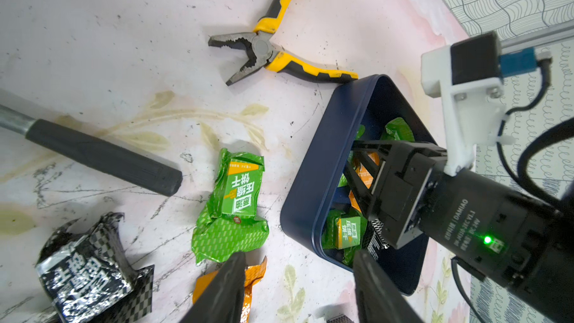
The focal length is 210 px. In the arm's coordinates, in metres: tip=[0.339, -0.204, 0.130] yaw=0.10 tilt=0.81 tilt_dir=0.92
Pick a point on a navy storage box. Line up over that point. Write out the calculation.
Navy storage box: pixel (358, 103)
Where the gripper would land: (232, 219)
Error right in the picture ≈ 0.110 m
Error up in the picture ≈ 0.097 m
Picture right, in the arm's axes = (cos(yaw), sin(yaw)) = (cos(0.10), sin(0.10)) = (0.995, 0.100)
Picture up, in the arm's axes = (-sin(yaw), cos(yaw)) = (-0.100, 0.995)
Move = error right · picture right + error up · picture up = 0.110 · (0.995, 0.100) + 0.097 · (-0.100, 0.995) = (0.100, 0.108) m
Goal = tip + move = (0.339, -0.204) + (0.100, 0.108) = (0.439, -0.096) m
Length of the move = √(0.100² + 0.108²) = 0.147 m
Already lined up (within 0.02 m)? 0.147 ≥ 0.02, so no
